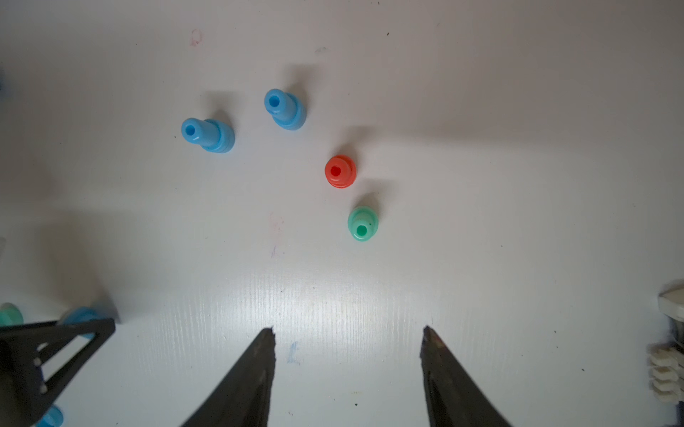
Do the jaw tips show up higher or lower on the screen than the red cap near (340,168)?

lower

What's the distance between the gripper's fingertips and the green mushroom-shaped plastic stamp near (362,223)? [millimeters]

around 94 mm

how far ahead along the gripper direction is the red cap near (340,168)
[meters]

around 0.107 m

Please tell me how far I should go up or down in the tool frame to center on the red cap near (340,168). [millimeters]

up: 35 mm

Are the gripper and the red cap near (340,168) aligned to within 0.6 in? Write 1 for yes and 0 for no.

0

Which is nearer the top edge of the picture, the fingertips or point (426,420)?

the fingertips

